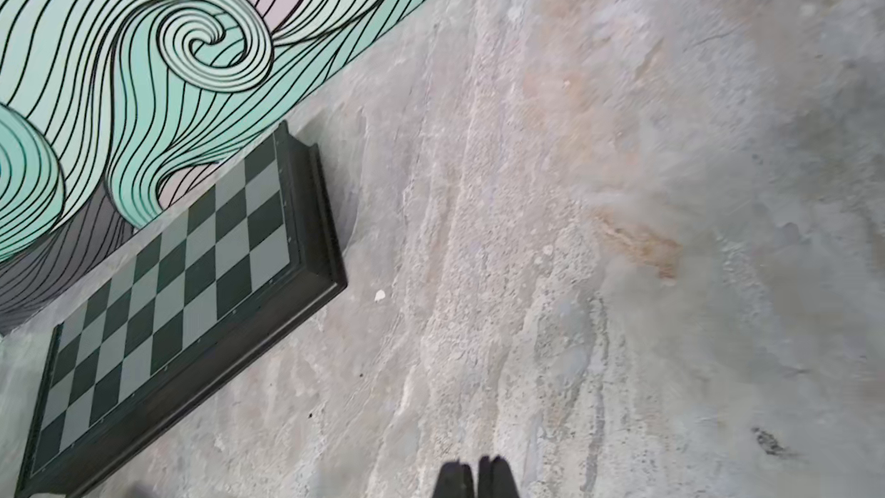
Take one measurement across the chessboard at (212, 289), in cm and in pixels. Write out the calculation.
True size ≈ 33.8 cm
Opposite edges: (27, 446), (325, 195)
Size in pixels = sqrt((325 - 27)^2 + (446 - 195)^2) = 390 px
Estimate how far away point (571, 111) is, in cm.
29.4
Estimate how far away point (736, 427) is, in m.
0.193
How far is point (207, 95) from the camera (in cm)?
51.9
